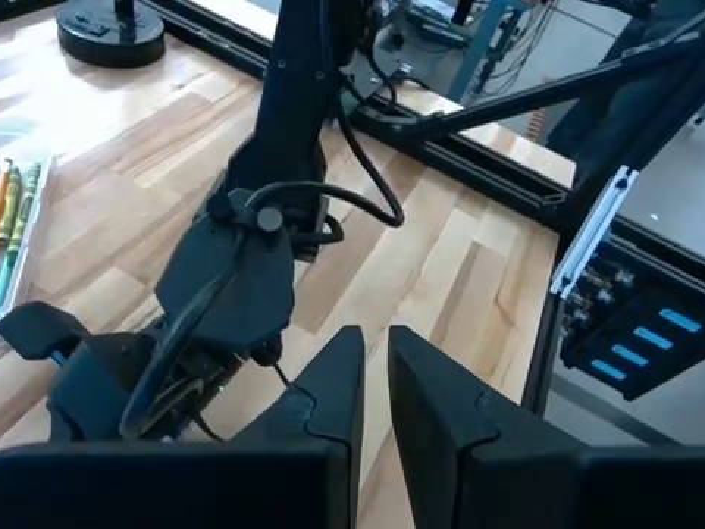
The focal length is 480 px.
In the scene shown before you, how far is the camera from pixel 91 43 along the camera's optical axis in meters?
0.546

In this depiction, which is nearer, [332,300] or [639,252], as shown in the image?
[332,300]

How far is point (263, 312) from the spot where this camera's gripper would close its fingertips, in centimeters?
14.2

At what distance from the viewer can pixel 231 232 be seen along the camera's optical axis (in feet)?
0.801

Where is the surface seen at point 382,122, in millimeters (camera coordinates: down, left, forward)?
(-181, -37, 609)

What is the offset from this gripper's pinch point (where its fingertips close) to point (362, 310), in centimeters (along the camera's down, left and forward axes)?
(2.3, -0.2, 32.8)

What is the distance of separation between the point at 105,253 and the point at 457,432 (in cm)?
40.8

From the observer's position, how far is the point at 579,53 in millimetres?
3184

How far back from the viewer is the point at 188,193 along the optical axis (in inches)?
18.63

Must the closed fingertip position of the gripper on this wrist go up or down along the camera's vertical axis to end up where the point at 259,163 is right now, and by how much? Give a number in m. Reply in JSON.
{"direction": "up", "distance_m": 0.084}

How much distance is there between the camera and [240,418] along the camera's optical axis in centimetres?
34.4

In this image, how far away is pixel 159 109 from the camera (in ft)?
1.784

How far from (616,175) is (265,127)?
405 millimetres

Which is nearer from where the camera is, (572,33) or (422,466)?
(422,466)

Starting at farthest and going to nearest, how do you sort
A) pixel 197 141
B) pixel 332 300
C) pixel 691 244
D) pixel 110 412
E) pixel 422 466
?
pixel 691 244 → pixel 197 141 → pixel 332 300 → pixel 110 412 → pixel 422 466

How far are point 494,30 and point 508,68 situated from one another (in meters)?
1.667

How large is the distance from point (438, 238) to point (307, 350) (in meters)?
0.214

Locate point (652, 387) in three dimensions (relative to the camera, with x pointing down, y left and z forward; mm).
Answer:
(170, -414, 663)

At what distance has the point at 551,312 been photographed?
0.507m

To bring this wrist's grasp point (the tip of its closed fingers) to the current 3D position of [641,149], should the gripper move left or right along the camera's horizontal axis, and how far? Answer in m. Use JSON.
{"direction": "right", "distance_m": 0.289}

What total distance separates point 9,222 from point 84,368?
0.748ft

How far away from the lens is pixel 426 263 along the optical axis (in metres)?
0.500

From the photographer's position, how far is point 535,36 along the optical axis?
303.9 cm

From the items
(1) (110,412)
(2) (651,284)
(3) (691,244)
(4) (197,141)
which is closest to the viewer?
(1) (110,412)

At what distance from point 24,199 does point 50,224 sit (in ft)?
0.123

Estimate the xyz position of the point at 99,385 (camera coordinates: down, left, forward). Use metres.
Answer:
(0.063, 0.131, 0.239)

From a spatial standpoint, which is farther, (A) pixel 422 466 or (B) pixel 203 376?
(B) pixel 203 376
